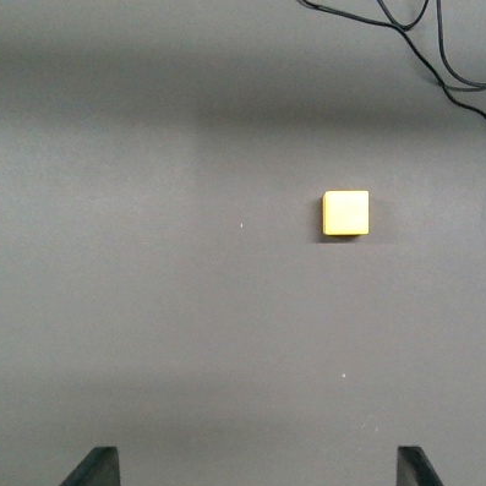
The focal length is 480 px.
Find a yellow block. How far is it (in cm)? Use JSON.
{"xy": [345, 207], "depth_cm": 55.4}
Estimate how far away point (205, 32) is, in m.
0.586
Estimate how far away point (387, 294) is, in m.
0.615
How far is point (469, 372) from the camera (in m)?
0.622
